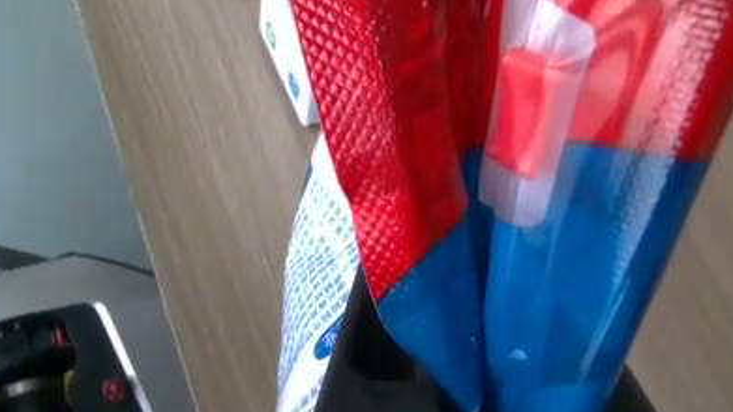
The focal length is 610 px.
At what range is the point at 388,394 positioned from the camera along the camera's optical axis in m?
0.078

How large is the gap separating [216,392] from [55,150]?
99.5 centimetres

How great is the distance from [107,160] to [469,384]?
124.8 cm

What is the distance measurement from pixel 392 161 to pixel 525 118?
14 mm

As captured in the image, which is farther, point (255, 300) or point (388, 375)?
point (255, 300)

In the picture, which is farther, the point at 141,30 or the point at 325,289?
the point at 141,30

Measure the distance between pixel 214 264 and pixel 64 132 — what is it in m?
0.970

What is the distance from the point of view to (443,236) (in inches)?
2.69

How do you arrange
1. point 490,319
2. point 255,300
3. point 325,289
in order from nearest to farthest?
point 490,319
point 325,289
point 255,300

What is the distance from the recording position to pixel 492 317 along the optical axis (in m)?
0.069

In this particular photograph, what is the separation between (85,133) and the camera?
122.0cm

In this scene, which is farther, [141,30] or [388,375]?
[141,30]

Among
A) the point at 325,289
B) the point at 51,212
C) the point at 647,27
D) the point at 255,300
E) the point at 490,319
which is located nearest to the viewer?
the point at 647,27

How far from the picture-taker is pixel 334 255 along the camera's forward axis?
0.428ft

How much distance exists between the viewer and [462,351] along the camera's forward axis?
0.072 m

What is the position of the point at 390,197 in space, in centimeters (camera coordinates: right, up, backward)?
(0.3, 0.1, -6.6)

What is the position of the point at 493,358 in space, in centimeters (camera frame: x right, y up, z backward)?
(1.5, -1.8, -7.0)

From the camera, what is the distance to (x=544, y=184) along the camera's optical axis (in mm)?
60

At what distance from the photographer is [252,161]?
423 millimetres

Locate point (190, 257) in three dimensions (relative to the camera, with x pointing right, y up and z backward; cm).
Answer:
(-11.2, -3.3, -39.7)

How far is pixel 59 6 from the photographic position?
1.316 meters

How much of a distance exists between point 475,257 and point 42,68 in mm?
1388

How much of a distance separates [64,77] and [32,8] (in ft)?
0.594
